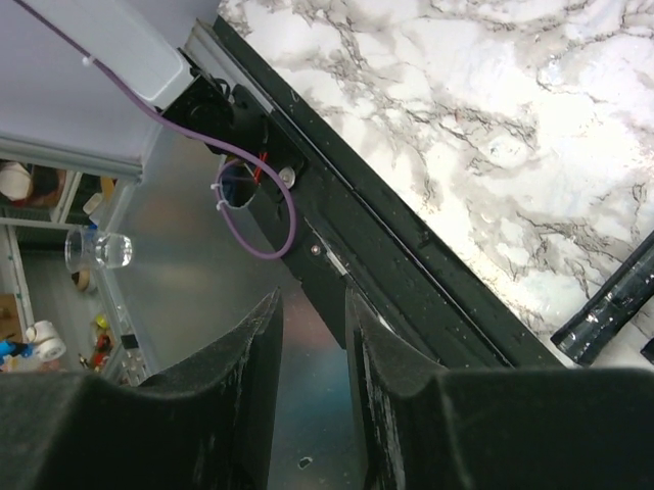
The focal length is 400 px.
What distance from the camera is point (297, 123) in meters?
0.51

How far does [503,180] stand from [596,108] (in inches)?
3.19

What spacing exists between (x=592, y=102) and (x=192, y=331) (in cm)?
57.7

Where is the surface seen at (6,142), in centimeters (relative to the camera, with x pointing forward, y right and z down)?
(61.0, -49.7, -16.1)

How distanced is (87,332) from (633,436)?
2.85m

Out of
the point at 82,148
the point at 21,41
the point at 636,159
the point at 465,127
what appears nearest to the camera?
the point at 636,159

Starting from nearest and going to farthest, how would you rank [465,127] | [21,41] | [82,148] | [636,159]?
1. [636,159]
2. [465,127]
3. [21,41]
4. [82,148]

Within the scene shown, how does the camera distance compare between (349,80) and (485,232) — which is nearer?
(485,232)

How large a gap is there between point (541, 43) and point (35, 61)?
2.208ft

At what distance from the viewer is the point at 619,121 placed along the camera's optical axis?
0.931 ft

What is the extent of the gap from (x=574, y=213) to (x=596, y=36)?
5.25 inches

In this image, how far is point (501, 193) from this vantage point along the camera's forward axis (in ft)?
1.10

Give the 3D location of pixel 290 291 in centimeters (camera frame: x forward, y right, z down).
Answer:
(48.8, -4.7, 5.4)

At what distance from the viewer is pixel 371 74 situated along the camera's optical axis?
16.91 inches

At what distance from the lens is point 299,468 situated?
1.520ft

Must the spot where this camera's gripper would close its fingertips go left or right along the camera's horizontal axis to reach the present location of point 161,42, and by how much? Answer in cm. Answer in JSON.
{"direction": "left", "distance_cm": 15.0}

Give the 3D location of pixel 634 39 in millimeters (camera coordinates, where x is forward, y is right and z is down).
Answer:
(281, 215, -147)

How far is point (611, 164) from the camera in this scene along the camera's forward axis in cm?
28.6

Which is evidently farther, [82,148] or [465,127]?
[82,148]

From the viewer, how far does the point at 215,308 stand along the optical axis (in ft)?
1.93

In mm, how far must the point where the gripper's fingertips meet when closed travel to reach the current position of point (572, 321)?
220

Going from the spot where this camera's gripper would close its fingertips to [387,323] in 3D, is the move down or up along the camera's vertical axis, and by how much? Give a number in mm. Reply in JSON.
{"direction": "down", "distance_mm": 56}

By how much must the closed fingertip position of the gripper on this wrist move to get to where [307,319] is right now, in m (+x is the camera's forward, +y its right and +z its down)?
(0.320, -0.020, 0.064)

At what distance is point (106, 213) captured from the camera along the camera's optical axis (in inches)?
33.62

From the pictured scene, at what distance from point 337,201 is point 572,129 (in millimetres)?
235

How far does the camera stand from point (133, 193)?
2.582 feet

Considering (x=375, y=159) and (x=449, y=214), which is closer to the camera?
(x=449, y=214)
